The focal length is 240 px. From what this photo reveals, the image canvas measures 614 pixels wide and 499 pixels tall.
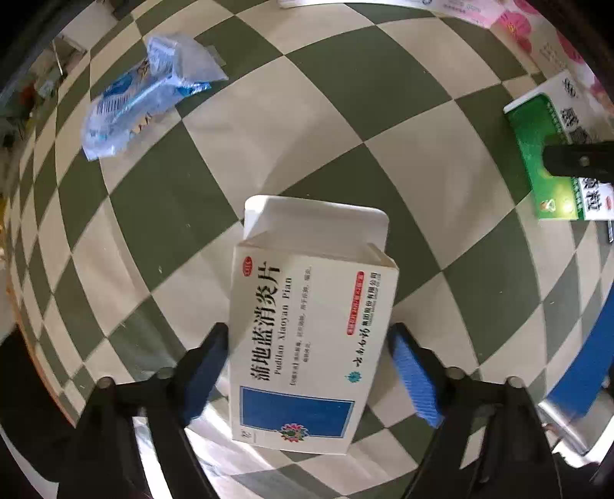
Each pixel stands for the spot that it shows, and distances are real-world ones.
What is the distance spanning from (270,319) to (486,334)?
0.136 m

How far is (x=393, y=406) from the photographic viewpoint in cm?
12.0

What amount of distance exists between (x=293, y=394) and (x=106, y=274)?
0.485 ft

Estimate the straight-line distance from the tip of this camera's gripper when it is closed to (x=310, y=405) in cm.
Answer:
5.8

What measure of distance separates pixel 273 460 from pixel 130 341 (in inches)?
5.35

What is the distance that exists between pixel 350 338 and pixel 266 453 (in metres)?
0.139

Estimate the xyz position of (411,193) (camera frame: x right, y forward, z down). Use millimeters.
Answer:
(54, 110, -35)

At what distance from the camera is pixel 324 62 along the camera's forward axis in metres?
0.105

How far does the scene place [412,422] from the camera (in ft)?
0.403

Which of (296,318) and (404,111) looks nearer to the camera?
(296,318)

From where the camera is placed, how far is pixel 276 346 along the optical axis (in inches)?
2.88

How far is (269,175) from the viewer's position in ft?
0.365

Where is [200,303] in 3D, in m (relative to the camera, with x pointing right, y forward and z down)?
(-0.059, 0.117, 0.024)

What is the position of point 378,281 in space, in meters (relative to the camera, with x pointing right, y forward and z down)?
(0.022, 0.070, 0.007)

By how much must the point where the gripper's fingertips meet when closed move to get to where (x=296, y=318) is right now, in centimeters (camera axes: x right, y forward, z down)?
(-0.3, -5.9, -1.7)

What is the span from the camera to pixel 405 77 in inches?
4.05

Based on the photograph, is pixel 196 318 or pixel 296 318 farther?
pixel 196 318

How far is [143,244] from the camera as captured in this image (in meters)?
0.117

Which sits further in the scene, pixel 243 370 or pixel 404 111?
pixel 404 111

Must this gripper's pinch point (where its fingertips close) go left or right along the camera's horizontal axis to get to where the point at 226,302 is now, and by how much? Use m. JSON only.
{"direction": "left", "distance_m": 0.043}

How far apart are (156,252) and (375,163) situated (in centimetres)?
13.1

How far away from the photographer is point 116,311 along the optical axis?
0.399ft

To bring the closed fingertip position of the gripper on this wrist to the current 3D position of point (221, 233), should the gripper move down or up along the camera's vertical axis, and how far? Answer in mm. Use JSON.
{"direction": "up", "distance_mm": 49}

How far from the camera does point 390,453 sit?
4.85 inches

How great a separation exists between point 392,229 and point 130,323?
17.3cm
